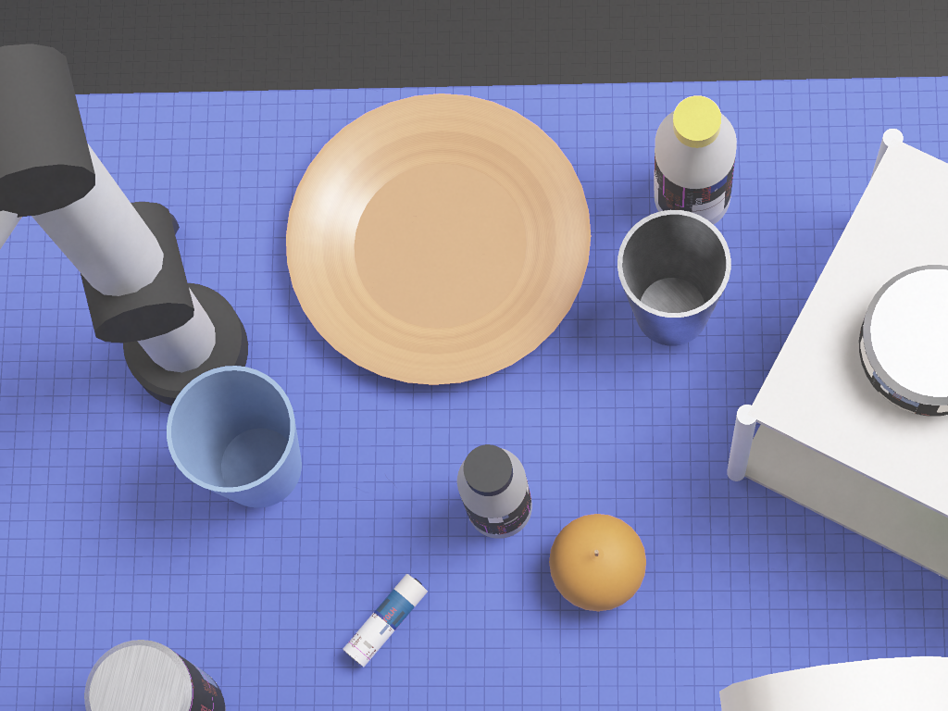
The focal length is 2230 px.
1. Less than 4 feet between the lens and the cup near column 673, row 274? True or false?
false
2. For this image, determine the depth of the battery near column 385, row 619.
4.8 feet, roughly.
3. What is the depth value of the plate near column 438, row 239?
Estimated at 5.0 feet.
4. depth of the bottle near column 494, row 492
Its depth is about 4.5 feet.
5. Distance of the spot at column 68, row 252 from the lens?
The depth is 4.1 feet.
6. distance from camera to the spot at column 130, row 251?
The camera is 4.1 feet from the spot at column 130, row 251.
7. how far is the spot at column 909, row 226 from the cup near column 673, row 274 in real life
Approximately 0.7 feet.
